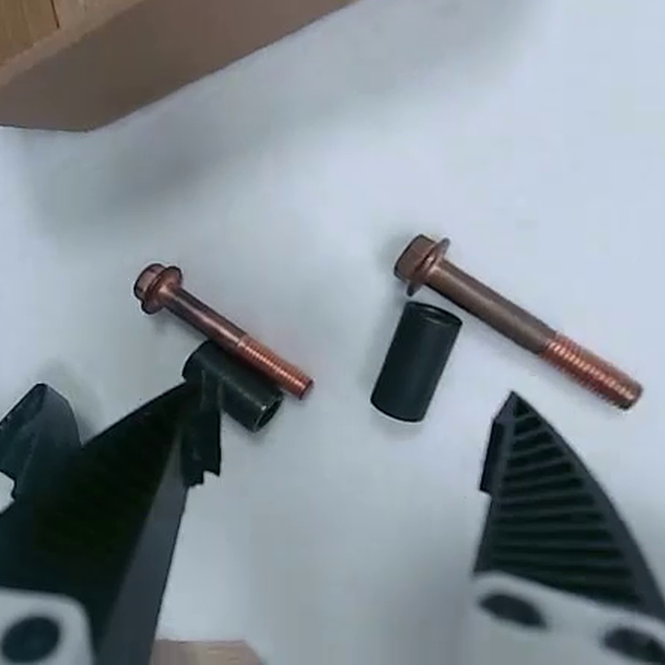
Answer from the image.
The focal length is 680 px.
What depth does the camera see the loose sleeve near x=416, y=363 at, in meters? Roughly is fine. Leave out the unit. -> 0.20
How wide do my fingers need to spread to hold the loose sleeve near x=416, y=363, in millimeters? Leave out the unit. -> 17
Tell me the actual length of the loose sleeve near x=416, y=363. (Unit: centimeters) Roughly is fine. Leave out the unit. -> 4
